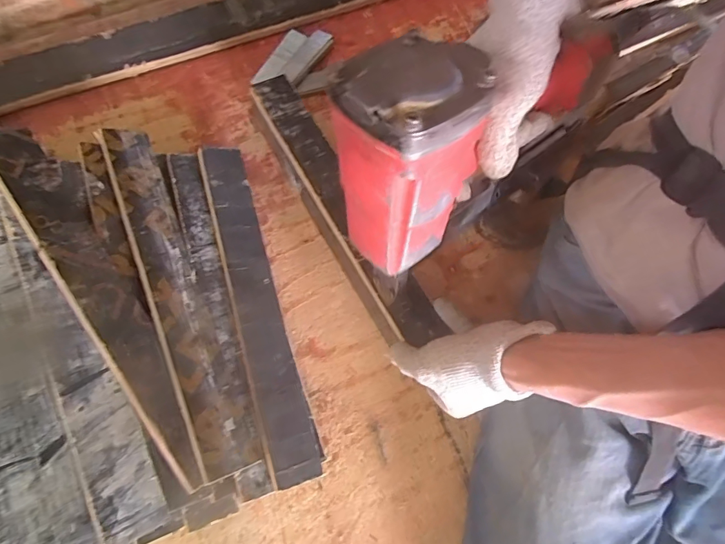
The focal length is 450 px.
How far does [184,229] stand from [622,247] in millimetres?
415

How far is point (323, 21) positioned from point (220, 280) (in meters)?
0.404

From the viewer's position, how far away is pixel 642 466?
0.382 meters

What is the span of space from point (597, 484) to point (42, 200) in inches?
21.54

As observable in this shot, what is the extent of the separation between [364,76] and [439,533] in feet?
1.421

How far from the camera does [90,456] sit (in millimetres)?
345

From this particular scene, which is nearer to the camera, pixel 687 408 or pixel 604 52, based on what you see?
pixel 687 408

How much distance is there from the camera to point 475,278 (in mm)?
528

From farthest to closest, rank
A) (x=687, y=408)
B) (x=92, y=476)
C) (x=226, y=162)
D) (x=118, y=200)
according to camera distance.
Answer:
(x=226, y=162), (x=118, y=200), (x=92, y=476), (x=687, y=408)

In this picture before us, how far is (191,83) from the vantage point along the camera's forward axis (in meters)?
0.594

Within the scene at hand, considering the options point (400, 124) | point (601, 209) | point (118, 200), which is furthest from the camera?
point (118, 200)

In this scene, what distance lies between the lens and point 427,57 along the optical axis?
252 millimetres

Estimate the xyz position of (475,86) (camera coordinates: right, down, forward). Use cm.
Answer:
(6.1, -10.1, 24.1)

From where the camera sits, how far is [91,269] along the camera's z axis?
40.0cm

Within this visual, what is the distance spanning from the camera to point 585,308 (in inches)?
16.19

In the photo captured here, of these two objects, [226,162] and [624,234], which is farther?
[226,162]

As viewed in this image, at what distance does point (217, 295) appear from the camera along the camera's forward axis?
45.9 cm

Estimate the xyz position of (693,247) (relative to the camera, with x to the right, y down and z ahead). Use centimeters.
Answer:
(24.4, -1.8, 32.9)

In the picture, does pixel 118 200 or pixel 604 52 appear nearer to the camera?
pixel 604 52

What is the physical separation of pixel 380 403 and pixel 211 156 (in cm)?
33.2

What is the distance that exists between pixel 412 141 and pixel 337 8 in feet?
1.659

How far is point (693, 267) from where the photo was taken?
0.328 meters

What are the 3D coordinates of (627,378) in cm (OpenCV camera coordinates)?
(17.6, 7.1, 29.8)
